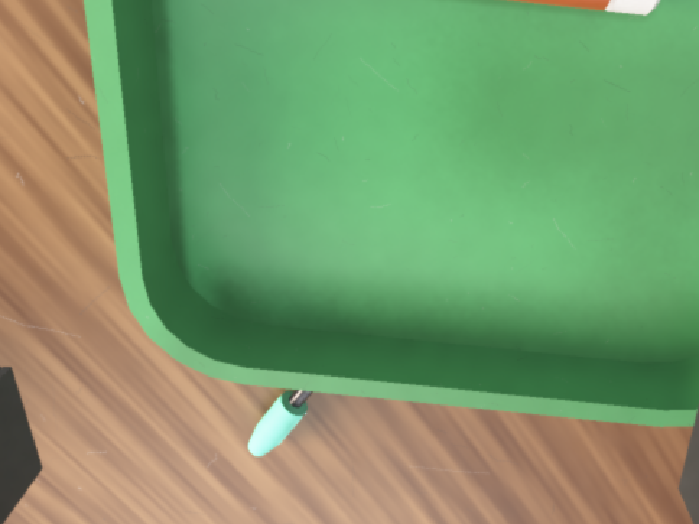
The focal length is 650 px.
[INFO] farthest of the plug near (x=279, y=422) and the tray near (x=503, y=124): The plug
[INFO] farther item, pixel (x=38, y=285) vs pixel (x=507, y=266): Pixel (x=38, y=285)
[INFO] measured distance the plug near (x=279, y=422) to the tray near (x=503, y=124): 0.10m
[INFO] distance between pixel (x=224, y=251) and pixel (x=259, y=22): 0.06m
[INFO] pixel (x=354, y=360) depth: 0.16m
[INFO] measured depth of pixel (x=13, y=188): 0.16m
